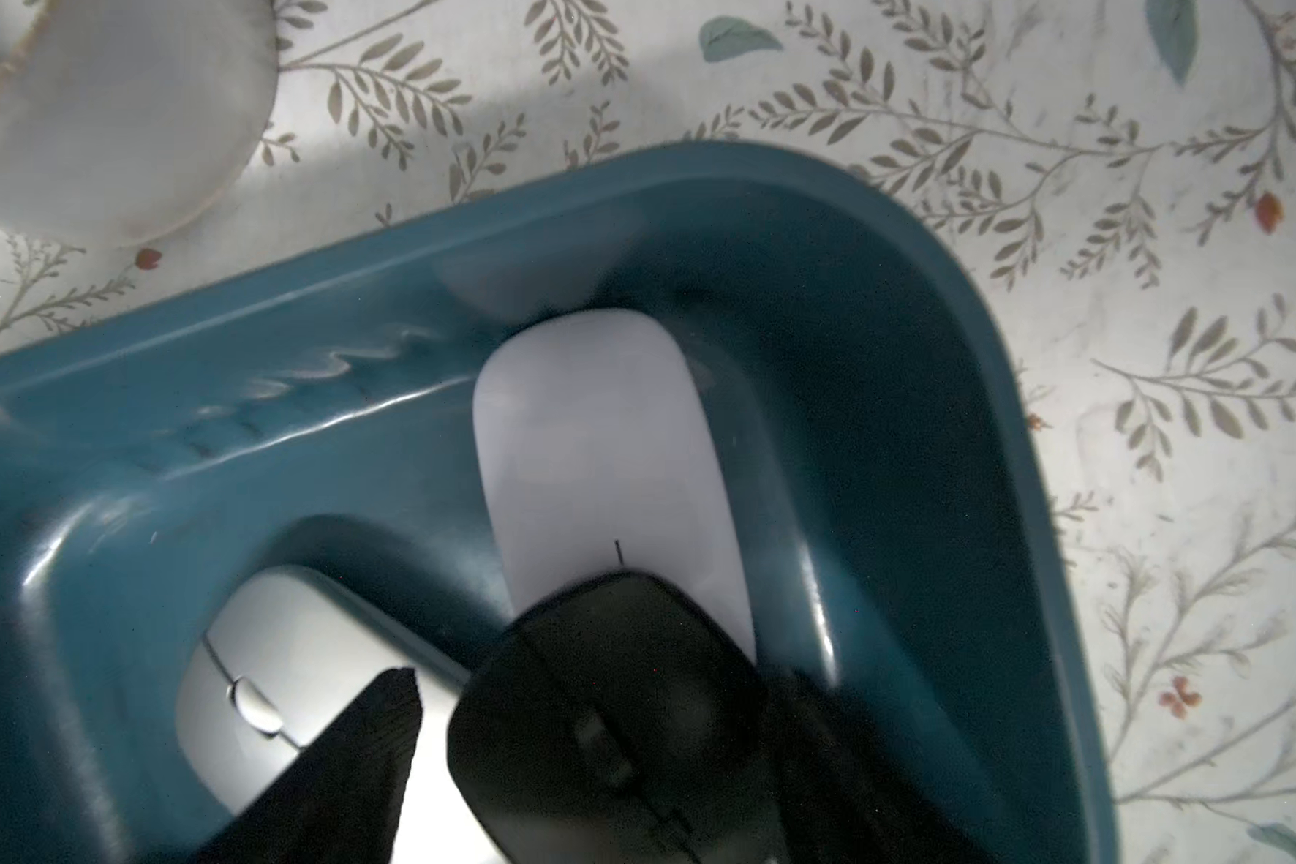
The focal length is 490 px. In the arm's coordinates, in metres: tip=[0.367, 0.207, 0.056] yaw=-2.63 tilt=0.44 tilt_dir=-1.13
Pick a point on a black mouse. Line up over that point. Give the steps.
Black mouse: pixel (606, 756)
Where the gripper would land: (602, 697)
Gap right in the image ≈ 0.000 m
Gap up in the image ≈ -0.009 m
Image right, in the arm's axes = (cos(yaw), sin(yaw)) = (cos(-2.63), sin(-2.63)) = (-0.872, -0.490)
Image up, in the arm's axes = (-sin(yaw), cos(yaw)) = (0.490, -0.872)
Move = gap right × image right + gap up × image up = 0.000 × (-0.872, -0.490) + (-0.009) × (0.490, -0.872) = (-0.004, 0.008) m
New position = tip + move = (0.367, 0.207) + (-0.004, 0.008) = (0.363, 0.215) m
Length of the move = √((-0.004)² + 0.008²) = 0.009 m
Already lined up (within 0.02 m)? 0.009 < 0.02, so yes
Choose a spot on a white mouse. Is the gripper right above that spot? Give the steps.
White mouse: pixel (294, 649)
Where the gripper would land: (602, 697)
Gap right in the image ≈ -0.073 m
Gap up in the image ≈ -0.003 m
Image right, in the arm's axes = (cos(yaw), sin(yaw)) = (cos(-2.63), sin(-2.63)) = (-0.872, -0.490)
Image up, in the arm's axes = (-sin(yaw), cos(yaw)) = (0.490, -0.872)
Move = gap right × image right + gap up × image up = -0.073 × (-0.872, -0.490) + (-0.003) × (0.490, -0.872) = (0.062, 0.038) m
New position = tip + move = (0.367, 0.207) + (0.062, 0.038) = (0.429, 0.245) m
Length of the move = √(0.062² + 0.038²) = 0.073 m
Lined up (within 0.02 m)? 0.073 ≥ 0.02, so no
